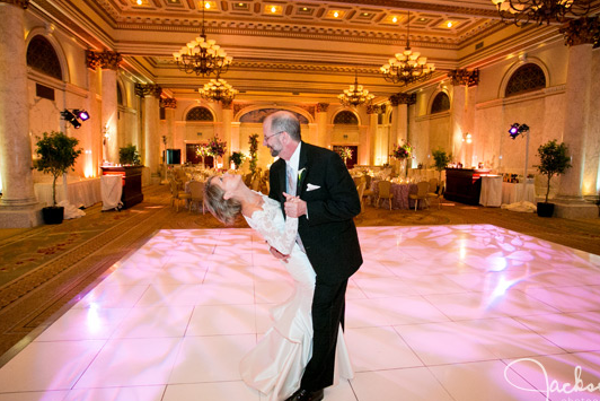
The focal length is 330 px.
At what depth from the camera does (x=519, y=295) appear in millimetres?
3537

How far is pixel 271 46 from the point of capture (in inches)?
448

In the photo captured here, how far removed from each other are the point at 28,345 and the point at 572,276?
18.5 feet

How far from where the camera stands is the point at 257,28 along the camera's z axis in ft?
35.9

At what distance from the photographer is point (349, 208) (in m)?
1.60

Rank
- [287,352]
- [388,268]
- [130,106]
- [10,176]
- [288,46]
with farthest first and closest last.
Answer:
[130,106] → [288,46] → [10,176] → [388,268] → [287,352]

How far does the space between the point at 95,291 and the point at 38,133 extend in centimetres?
725

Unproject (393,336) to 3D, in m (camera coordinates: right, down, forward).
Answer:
(0.73, 1.07, 2.66)

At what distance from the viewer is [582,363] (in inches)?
93.2

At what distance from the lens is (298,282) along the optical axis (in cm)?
186

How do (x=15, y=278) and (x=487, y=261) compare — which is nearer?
(x=15, y=278)

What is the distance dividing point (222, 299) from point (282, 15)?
9.58 meters

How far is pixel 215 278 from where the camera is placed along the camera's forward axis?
393 centimetres

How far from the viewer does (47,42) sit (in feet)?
28.0

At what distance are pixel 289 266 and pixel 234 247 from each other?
3648mm

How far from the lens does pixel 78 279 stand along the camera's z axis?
12.7 feet

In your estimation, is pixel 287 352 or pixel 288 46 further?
pixel 288 46

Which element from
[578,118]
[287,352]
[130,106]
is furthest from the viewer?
[130,106]

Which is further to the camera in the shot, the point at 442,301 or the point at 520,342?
the point at 442,301

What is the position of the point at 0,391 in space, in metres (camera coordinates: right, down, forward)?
(-1.80, 1.14, 1.97)

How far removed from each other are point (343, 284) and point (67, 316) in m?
2.65

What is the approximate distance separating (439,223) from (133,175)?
28.3ft

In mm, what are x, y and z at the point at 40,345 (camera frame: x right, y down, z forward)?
(-1957, 1083, 2464)
